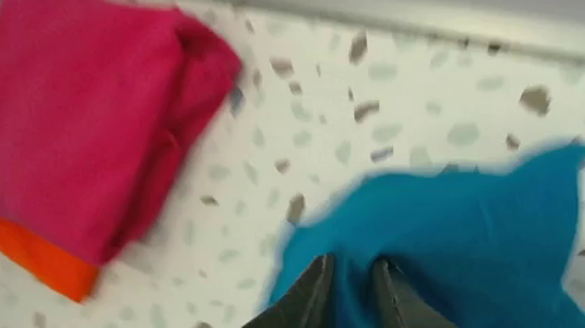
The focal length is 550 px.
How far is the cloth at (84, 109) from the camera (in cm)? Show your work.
Physical size ≈ 18.4 cm
Endpoints: (28, 229), (134, 6)
Size in pixels = √((134 - 28)² + (229 - 6)²) = 247 px
Depth = focal length · physical size / size in pixels = 550 · 18.4 / 247 = 41.0 cm
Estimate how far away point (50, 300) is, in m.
0.452
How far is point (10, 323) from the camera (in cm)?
46.6
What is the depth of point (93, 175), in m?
0.383
